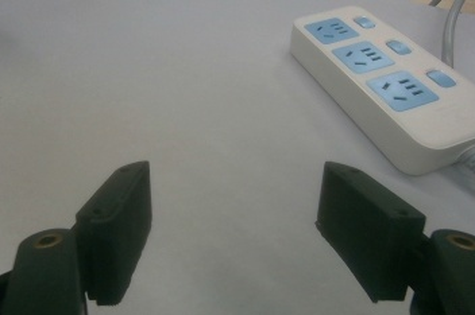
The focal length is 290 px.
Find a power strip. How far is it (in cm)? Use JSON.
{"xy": [421, 111], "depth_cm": 18.4}
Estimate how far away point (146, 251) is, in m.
0.172
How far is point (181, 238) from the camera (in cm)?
17.5
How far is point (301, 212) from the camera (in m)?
0.181
